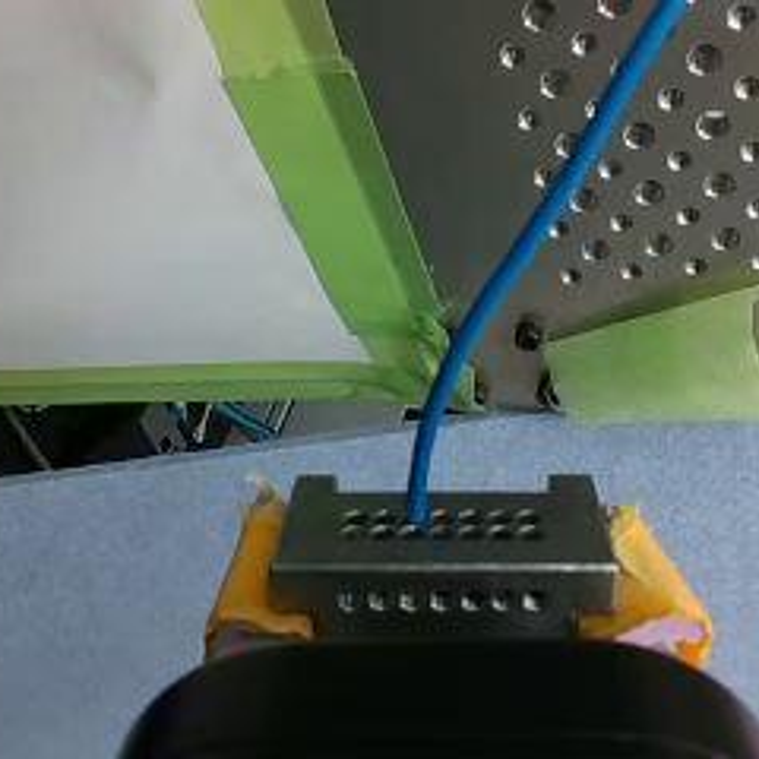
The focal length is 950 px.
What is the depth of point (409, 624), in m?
0.113
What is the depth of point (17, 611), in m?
0.497
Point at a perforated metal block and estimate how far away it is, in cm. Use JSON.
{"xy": [491, 573], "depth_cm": 11.0}
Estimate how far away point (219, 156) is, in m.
0.320
